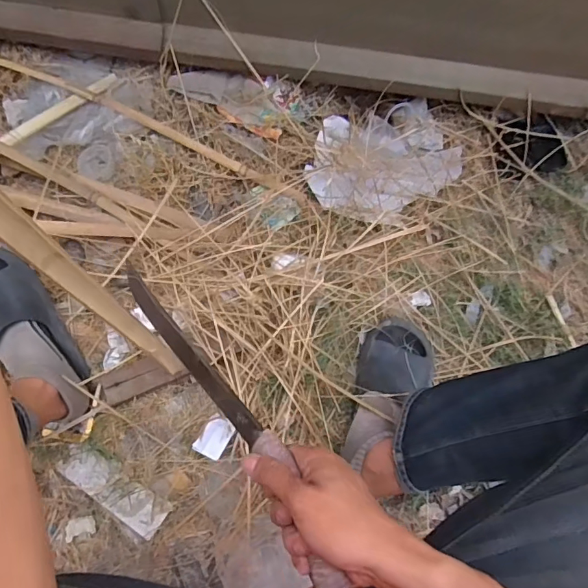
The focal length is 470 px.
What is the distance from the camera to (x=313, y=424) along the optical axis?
74.6cm

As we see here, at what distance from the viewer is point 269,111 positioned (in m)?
0.938

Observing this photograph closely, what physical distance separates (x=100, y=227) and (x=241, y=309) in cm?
29.1

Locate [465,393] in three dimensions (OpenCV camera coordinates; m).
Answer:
(0.214, 0.126, 0.604)

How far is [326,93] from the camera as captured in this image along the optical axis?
973mm

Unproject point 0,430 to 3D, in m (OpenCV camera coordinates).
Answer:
(-0.149, 0.070, 0.227)

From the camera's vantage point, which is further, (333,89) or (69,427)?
(333,89)

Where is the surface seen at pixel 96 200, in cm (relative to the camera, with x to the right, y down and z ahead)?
(-35.2, -16.6, 82.8)

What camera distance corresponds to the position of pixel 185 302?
78.2 centimetres

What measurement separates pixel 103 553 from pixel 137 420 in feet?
0.685

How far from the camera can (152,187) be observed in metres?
0.870

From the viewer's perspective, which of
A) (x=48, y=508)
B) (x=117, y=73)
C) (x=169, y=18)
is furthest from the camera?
(x=117, y=73)

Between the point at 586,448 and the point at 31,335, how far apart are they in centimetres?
71.5

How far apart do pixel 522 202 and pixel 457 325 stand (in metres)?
0.283

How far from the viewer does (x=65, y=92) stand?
891 mm

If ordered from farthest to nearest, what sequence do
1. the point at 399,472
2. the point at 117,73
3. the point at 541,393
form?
the point at 117,73
the point at 399,472
the point at 541,393

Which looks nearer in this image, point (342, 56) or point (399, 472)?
point (399, 472)

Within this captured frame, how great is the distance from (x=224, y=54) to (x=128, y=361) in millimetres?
588

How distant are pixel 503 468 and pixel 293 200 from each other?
1.838ft

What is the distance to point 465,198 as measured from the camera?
91.7cm

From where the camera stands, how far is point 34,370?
654 millimetres

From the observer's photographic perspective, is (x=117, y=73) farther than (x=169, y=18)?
Yes

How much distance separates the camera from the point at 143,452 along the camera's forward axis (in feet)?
2.437
